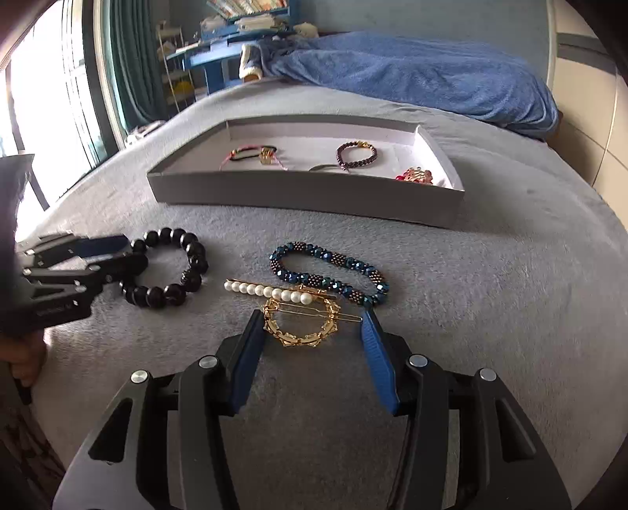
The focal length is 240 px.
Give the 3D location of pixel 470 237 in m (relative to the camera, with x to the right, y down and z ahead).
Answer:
(0.133, -0.017, 0.170)

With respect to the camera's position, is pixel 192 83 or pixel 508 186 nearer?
pixel 508 186

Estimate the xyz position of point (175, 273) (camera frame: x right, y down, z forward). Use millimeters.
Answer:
(-96, 11, 151)

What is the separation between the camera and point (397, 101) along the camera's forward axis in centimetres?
73.0

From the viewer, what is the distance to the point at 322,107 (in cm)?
48.5

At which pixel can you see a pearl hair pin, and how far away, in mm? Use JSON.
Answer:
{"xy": [271, 291], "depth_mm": 132}

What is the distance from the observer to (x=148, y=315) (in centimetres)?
12.7

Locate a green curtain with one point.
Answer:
(126, 71)

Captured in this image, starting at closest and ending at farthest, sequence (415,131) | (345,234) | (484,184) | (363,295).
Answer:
(363,295) → (345,234) → (484,184) → (415,131)

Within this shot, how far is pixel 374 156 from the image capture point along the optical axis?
25.9 centimetres

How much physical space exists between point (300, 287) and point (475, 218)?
6.97 inches

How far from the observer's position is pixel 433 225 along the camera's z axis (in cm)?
17.9

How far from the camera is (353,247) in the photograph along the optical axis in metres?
0.17

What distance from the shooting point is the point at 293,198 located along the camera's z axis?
187 mm

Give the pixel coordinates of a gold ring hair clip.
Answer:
(302, 324)

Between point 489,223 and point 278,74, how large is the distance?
102.7 cm

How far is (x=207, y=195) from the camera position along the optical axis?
19.9 cm

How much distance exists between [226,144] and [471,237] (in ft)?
1.12

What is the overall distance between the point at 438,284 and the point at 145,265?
21.0 centimetres

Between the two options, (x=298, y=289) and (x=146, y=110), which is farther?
(x=146, y=110)

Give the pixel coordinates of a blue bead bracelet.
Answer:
(334, 275)
